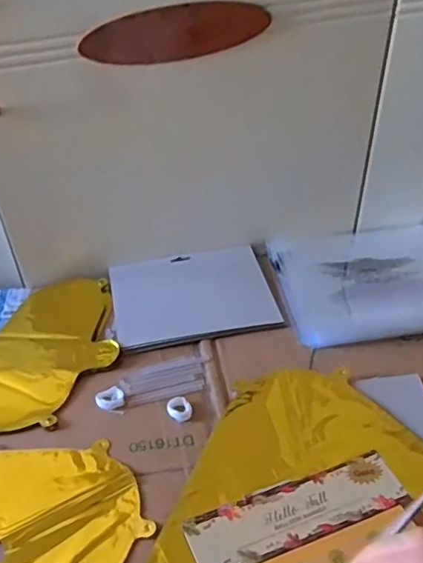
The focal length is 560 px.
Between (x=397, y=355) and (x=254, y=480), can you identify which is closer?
(x=254, y=480)

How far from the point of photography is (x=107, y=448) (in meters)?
0.535

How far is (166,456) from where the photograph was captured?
526mm

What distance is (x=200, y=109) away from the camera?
26.49 inches

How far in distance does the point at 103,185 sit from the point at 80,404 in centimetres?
27.3

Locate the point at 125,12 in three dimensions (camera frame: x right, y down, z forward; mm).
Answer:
(-90, -266, 624)

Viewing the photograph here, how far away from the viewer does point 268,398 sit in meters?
0.576

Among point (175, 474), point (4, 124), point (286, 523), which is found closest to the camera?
point (286, 523)

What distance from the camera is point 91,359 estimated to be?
24.72 inches

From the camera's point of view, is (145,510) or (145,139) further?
(145,139)

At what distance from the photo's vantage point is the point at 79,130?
2.176ft

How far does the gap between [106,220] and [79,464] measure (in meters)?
0.330

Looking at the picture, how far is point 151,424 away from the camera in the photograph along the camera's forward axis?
0.561m

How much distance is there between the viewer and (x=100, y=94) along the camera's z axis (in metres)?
0.648

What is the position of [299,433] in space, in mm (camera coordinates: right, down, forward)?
(86, 152, 546)

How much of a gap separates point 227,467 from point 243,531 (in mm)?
71

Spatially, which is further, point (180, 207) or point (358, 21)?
point (180, 207)

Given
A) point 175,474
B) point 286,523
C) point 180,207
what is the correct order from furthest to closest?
point 180,207 > point 175,474 > point 286,523

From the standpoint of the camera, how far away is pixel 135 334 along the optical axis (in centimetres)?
66.5

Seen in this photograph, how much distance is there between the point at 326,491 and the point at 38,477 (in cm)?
27.1

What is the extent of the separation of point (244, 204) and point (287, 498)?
382 mm

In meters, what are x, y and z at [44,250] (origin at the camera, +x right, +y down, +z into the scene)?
(-0.218, -0.037, 0.732)

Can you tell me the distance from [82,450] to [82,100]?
0.378 meters
